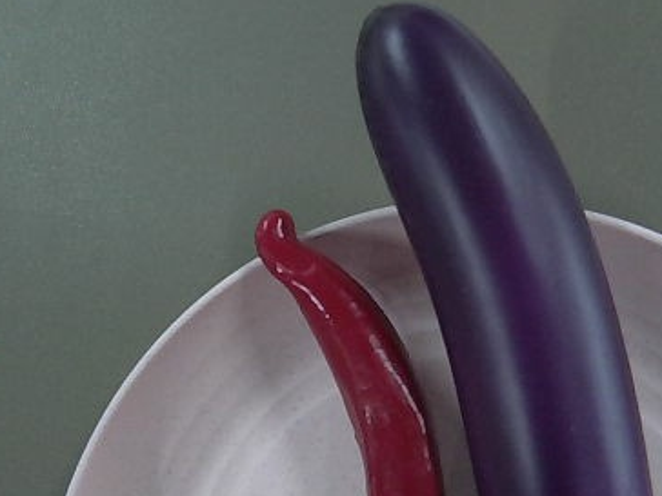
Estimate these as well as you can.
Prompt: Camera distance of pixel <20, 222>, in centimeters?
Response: 29.3 cm

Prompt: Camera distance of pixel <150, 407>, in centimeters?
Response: 23.4 cm

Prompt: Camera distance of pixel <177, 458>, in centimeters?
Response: 23.9 cm

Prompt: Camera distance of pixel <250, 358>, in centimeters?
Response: 24.2 cm

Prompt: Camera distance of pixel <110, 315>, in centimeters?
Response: 27.7 cm

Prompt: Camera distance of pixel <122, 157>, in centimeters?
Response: 29.3 cm

